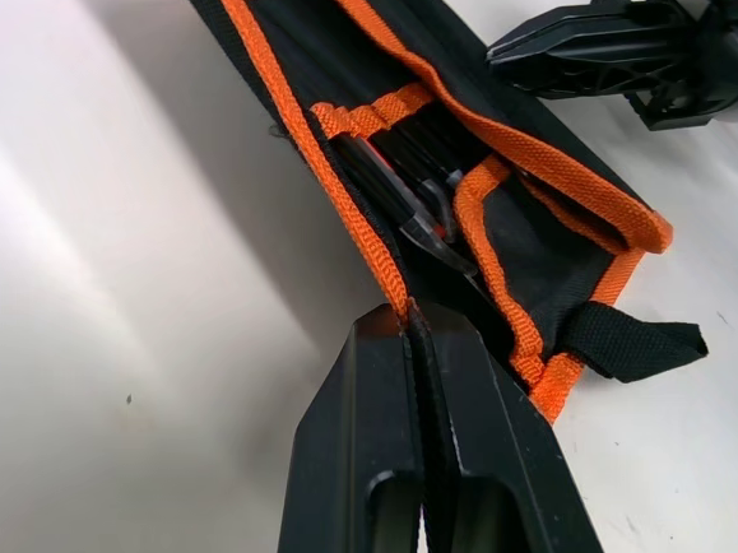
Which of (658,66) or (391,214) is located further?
(658,66)

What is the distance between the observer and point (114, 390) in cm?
10.4

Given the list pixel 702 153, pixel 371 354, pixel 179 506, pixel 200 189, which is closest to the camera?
pixel 371 354

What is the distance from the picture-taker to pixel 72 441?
98mm

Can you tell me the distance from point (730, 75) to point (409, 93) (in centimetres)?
11.6

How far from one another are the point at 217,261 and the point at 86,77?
6.6cm

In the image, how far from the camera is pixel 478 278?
0.434 ft

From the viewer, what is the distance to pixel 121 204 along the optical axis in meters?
0.122

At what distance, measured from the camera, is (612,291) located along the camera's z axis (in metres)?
0.151

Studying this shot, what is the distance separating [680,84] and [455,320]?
0.168m

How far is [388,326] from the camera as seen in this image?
3.22 inches

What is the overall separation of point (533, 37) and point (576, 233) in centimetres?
7.6

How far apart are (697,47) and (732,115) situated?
0.111 feet

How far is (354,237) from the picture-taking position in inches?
4.14

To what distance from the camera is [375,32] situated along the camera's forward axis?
0.497 ft

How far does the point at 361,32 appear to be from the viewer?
15.4 cm

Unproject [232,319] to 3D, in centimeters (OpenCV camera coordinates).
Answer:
(-3.3, 1.0, 11.9)

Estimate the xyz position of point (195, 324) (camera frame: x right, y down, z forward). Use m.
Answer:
(-0.040, 0.011, 0.116)

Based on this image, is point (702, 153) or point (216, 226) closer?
point (216, 226)

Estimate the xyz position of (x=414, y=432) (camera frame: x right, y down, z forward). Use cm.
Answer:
(0.6, 1.9, 6.2)

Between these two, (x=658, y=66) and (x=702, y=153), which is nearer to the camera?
(x=658, y=66)

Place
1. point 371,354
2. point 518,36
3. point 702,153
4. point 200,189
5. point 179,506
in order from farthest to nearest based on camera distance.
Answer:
point 702,153 → point 518,36 → point 200,189 → point 179,506 → point 371,354

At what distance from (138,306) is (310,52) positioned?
0.277ft
